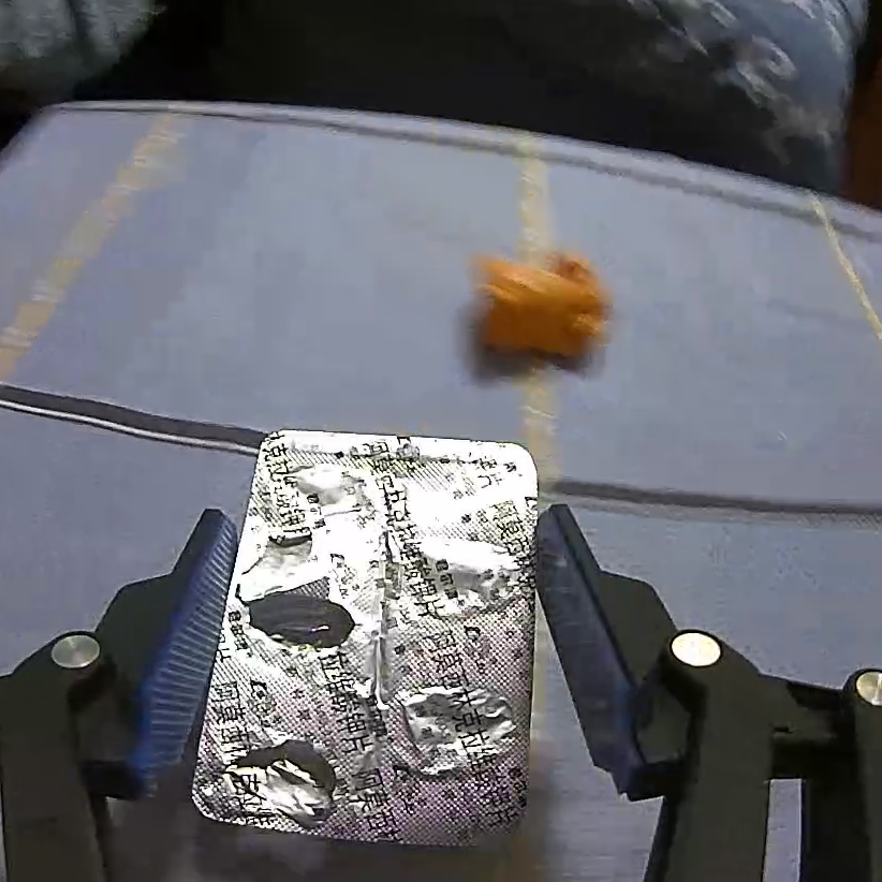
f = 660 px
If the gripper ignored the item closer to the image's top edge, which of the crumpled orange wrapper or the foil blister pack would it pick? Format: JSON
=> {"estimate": "the foil blister pack"}
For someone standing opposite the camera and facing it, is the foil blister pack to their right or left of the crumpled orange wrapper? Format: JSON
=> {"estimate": "right"}
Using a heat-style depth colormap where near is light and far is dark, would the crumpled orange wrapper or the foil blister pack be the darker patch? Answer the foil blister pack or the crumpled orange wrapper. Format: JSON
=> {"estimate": "the crumpled orange wrapper"}
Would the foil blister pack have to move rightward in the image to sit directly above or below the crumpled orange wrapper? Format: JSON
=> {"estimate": "yes"}
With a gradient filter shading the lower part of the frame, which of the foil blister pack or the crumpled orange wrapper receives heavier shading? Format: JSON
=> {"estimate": "the foil blister pack"}
